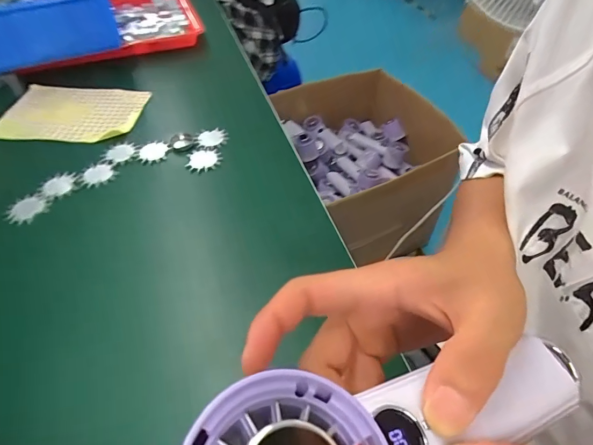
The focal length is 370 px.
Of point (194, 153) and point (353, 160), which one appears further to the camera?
point (353, 160)

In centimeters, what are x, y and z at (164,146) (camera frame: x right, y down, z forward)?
(-16.9, -9.8, 47.3)

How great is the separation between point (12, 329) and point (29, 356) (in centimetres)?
3.9

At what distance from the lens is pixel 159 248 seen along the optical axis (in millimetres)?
451

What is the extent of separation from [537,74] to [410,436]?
229 mm

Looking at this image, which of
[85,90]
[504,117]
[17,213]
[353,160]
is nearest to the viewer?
[504,117]

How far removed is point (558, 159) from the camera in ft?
0.730

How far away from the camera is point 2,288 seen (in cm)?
42.8

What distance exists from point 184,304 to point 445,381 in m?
0.407

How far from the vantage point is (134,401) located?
487mm

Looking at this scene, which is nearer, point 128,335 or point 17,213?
point 17,213

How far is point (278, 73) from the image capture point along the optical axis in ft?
3.694

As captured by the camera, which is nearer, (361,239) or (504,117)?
(504,117)

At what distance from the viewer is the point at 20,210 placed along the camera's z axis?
1.317 ft

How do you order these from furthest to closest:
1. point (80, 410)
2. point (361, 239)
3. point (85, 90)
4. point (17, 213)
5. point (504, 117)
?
point (361, 239)
point (85, 90)
point (80, 410)
point (17, 213)
point (504, 117)

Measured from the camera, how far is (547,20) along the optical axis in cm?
22.7

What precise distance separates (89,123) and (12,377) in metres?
0.332

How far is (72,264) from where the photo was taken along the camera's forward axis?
0.438 m

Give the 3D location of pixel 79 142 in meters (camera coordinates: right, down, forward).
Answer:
(-0.282, -0.104, 0.482)

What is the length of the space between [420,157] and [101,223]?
114.0 cm

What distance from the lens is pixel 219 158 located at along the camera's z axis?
0.464 m

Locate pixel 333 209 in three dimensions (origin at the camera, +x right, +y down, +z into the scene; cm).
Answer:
(8.5, -3.0, 82.8)

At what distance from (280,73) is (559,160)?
1.027m
